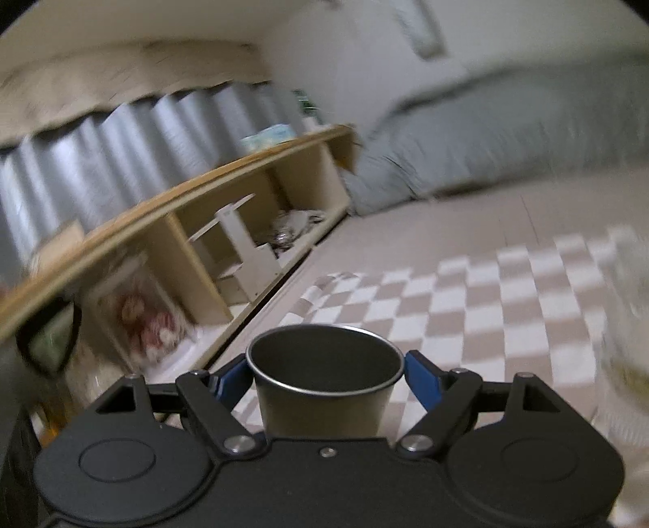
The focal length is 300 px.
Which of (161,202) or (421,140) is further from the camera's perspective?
(421,140)

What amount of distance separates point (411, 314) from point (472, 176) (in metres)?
0.650

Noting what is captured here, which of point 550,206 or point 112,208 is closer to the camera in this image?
point 550,206

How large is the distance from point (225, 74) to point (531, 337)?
138.1cm

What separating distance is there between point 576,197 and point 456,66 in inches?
31.58

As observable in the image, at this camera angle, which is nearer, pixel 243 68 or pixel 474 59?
pixel 474 59

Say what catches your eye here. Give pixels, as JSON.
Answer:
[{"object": "cup", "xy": [324, 385]}]

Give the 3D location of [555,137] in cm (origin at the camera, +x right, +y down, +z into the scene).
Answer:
(65.4, -42.3, 62.7)

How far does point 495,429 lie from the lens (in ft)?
0.182

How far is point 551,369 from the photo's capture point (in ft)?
0.595

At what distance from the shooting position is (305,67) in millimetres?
1168

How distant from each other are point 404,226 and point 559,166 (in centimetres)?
52.3

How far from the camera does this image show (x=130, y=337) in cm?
51.2

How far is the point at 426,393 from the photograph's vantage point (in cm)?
11.1

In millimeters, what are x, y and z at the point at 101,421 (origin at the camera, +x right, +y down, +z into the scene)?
(-55, 34, 51)

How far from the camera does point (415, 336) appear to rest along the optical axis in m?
0.296

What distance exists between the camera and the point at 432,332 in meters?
0.290

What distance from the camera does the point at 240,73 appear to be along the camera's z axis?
1.088 m
